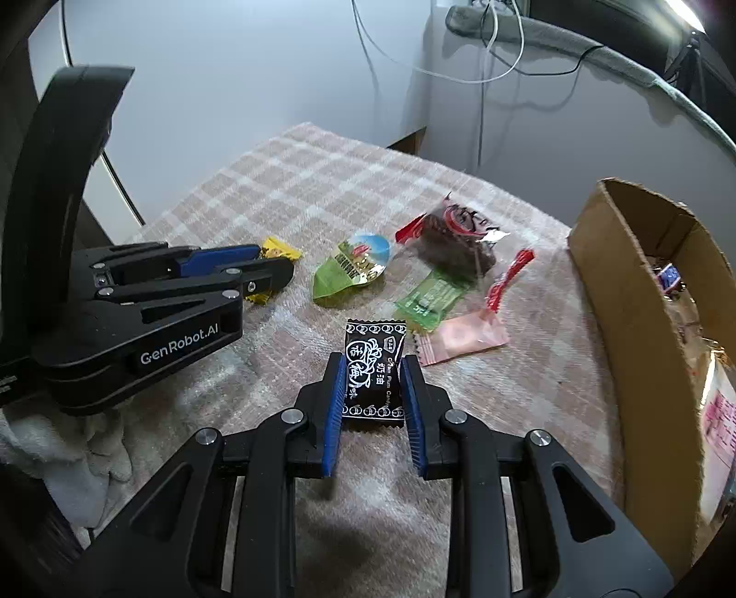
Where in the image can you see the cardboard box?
(617,285)

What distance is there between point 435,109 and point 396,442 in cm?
68.0

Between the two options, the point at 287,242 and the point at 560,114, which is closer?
the point at 287,242

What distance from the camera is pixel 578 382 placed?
0.120 meters

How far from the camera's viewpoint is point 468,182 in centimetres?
22.1

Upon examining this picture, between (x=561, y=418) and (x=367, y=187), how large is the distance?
8.38 inches

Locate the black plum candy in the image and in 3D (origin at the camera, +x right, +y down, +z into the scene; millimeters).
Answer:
(374,368), at (2, 35, 123)

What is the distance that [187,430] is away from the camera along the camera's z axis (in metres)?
0.112

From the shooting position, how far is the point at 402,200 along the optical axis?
0.210 meters

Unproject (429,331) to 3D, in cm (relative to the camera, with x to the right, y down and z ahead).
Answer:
(3.0, 2.1, 14.0)

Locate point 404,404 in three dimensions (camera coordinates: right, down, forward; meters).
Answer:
(0.014, 0.045, 0.104)

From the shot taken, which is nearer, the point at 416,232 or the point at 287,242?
the point at 416,232

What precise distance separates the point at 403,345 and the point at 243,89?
325 mm

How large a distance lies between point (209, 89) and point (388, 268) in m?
0.277

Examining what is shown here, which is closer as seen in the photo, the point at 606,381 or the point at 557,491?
the point at 557,491

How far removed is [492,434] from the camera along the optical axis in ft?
0.220

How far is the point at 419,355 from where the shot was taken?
13.6cm

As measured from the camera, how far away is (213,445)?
0.061 meters

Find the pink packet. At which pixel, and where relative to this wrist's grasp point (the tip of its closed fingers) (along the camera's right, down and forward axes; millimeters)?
(465, 336), offset (47, -13, 9)

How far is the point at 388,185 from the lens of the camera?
0.223 meters
